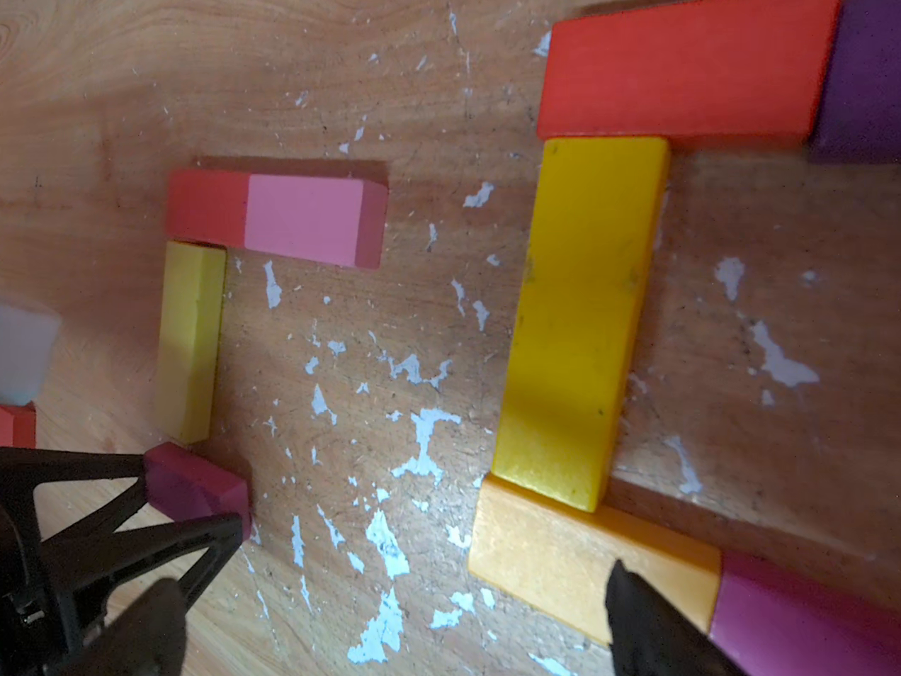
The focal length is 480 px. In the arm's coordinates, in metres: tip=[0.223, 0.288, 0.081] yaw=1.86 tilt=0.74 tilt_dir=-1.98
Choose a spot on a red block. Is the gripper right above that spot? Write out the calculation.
Red block: at (688, 61)
Going straight down, the gripper lands at: (503, 515)
Offset right in the image ≈ 0.045 m
Offset up in the image ≈ 0.109 m
Image right, in the arm's axes = (cos(yaw), sin(yaw)) = (cos(1.86), sin(1.86)) = (-0.285, 0.958)
Image up, in the arm's axes = (-sin(yaw), cos(yaw)) = (-0.958, -0.285)
Move = offset right × image right + offset up × image up = 0.045 × (-0.285, 0.958) + 0.109 × (-0.958, -0.285) = (-0.117, 0.012) m
Goal = tip + move = (0.223, 0.288) + (-0.117, 0.012) = (0.106, 0.300) m
Length of the move = √((-0.117)² + 0.012²) = 0.118 m
Lined up (within 0.02 m)? 0.118 ≥ 0.02, so no
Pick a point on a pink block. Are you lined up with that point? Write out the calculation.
Pink block: at (304, 220)
Going straight down, the gripper lands at: (503, 515)
Offset right in the image ≈ -0.078 m
Offset up in the image ≈ 0.088 m
Image right, in the arm's axes = (cos(yaw), sin(yaw)) = (cos(1.86), sin(1.86)) = (-0.285, 0.958)
Image up, in the arm's axes = (-sin(yaw), cos(yaw)) = (-0.958, -0.285)
Move = offset right × image right + offset up × image up = -0.078 × (-0.285, 0.958) + 0.088 × (-0.958, -0.285) = (-0.062, -0.100) m
Goal = tip + move = (0.223, 0.288) + (-0.062, -0.100) = (0.161, 0.188) m
Length of the move = √((-0.062)² + (-0.100)²) = 0.118 m
Lined up (within 0.02 m)? 0.118 ≥ 0.02, so no
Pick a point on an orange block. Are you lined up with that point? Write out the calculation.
Orange block: at (540, 555)
Going straight down, the gripper lands at: (503, 515)
Offset right in the image ≈ 0.011 m
Offset up in the image ≈ -0.008 m
Image right, in the arm's axes = (cos(yaw), sin(yaw)) = (cos(1.86), sin(1.86)) = (-0.285, 0.958)
Image up, in the arm's axes = (-sin(yaw), cos(yaw)) = (-0.958, -0.285)
Move = offset right × image right + offset up × image up = 0.011 × (-0.285, 0.958) + (-0.008) × (-0.958, -0.285) = (0.005, 0.013) m
Goal = tip + move = (0.223, 0.288) + (0.005, 0.013) = (0.228, 0.301) m
Length of the move = √(0.005² + 0.013²) = 0.014 m
Lined up (within 0.02 m)? 0.014 < 0.02, so yes
